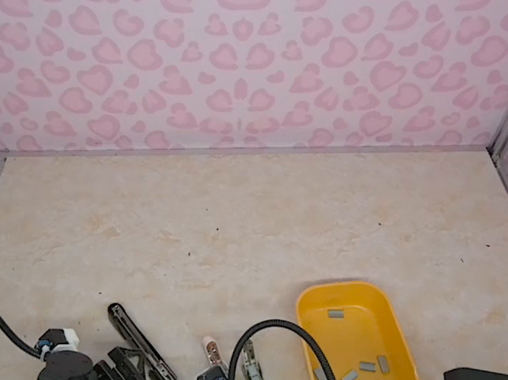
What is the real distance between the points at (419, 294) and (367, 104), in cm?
42.5
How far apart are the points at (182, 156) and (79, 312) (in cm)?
43.0
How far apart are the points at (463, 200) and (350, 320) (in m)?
0.403
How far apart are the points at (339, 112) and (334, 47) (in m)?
0.165
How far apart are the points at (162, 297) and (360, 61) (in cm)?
61.4
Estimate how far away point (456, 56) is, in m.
1.086
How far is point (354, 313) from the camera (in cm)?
97.3
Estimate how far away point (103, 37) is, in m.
1.051
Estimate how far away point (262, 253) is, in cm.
106.1
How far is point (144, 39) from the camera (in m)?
1.054
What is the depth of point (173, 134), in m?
1.235
